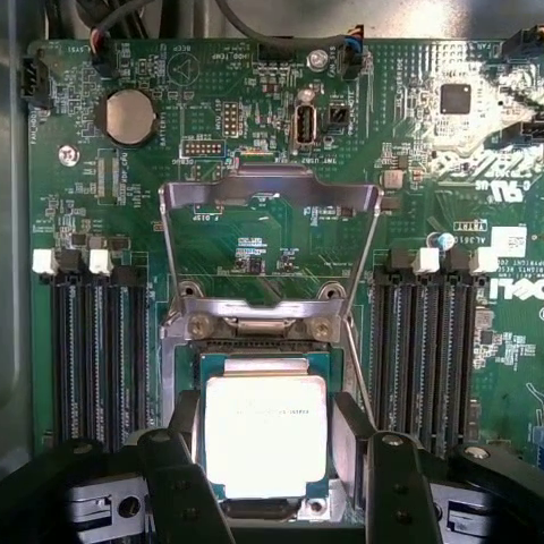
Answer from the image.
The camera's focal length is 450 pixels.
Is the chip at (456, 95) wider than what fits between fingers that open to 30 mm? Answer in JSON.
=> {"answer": false}
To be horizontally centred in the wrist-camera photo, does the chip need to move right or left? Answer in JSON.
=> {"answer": "left"}
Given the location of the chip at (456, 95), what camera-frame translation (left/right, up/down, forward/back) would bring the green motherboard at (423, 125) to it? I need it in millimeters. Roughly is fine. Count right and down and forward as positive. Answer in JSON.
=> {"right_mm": 12, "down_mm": -11, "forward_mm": -1}
